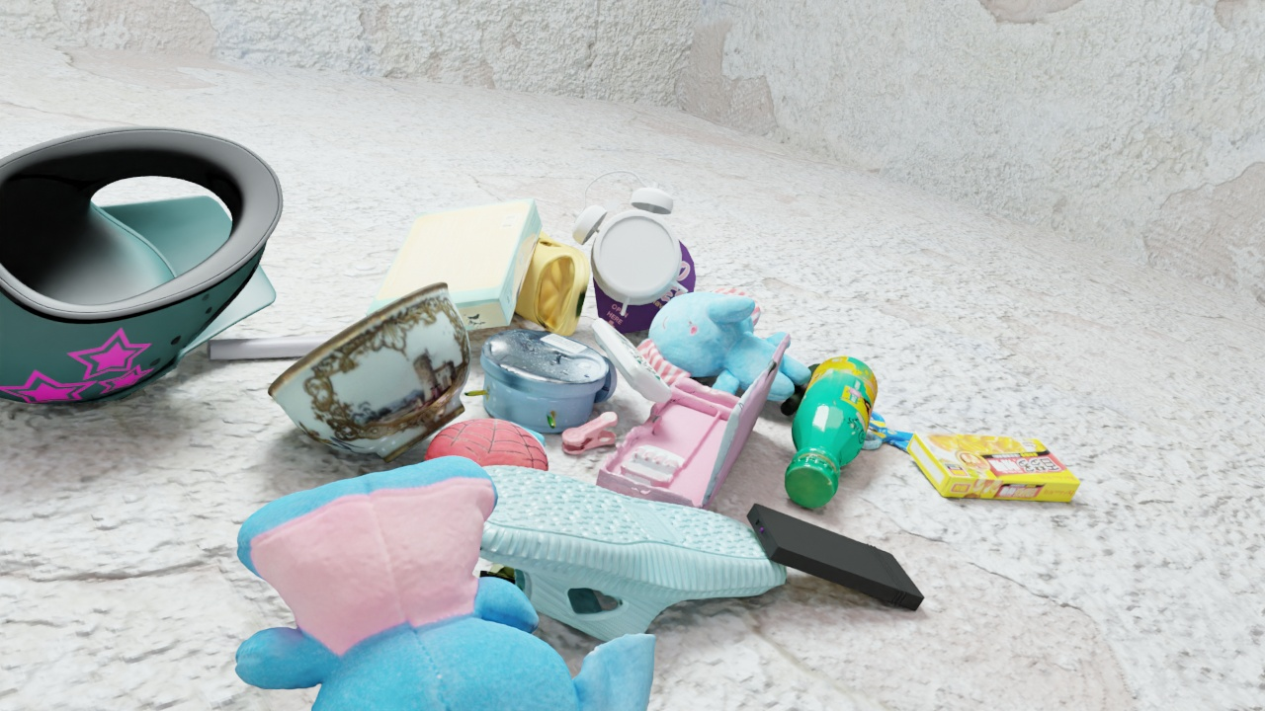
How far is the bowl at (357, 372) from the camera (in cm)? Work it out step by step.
Edge pixels: (295, 424), (462, 318)
Actual size ≈ 15.3 cm
Apparent size = √((462 − 295)² + (424 − 318)²) = 198 px
Focal length ≈ 910 px
Distance from the camera = focal length × actual size ÷ apparent size = 910 × 15.3 ÷ 198 = 70.3 cm
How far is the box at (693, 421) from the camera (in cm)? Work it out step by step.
Edge pixels: (597, 483), (787, 336)
Actual size ≈ 20.9 cm
Apparent size = √((787 − 597)² + (483 − 336)²) = 240 px
Distance from the camera = focal length × actual size ÷ apparent size = 910 × 20.9 ÷ 240 = 79.2 cm
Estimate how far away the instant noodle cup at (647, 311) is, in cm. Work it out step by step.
Edge pixels: (597, 315), (695, 272)
Actual size ≈ 13.2 cm
Apparent size = √((695 − 597)² + (315 − 272)²) = 107 px
Distance from the camera = focal length × actual size ÷ apparent size = 910 × 13.2 ÷ 107 = 112.3 cm
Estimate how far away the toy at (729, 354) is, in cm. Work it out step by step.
Edge pixels: (671, 300), (806, 383)
Actual size ≈ 16.8 cm
Apparent size = √((806 − 671)² + (383 − 300)²) = 158 px
Distance from the camera = focal length × actual size ÷ apparent size = 910 × 16.8 ÷ 158 = 96.8 cm
